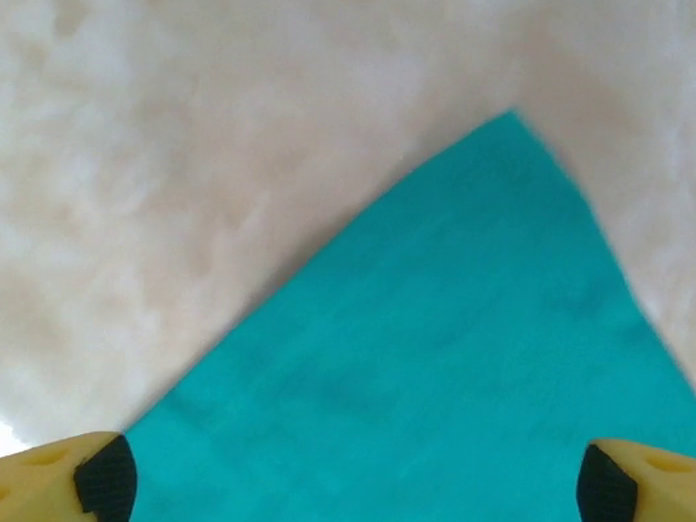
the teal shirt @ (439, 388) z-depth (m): 0.164
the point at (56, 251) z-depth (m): 0.148
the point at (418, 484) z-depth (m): 0.163
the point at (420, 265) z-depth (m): 0.162
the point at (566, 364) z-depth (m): 0.168
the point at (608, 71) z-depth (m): 0.168
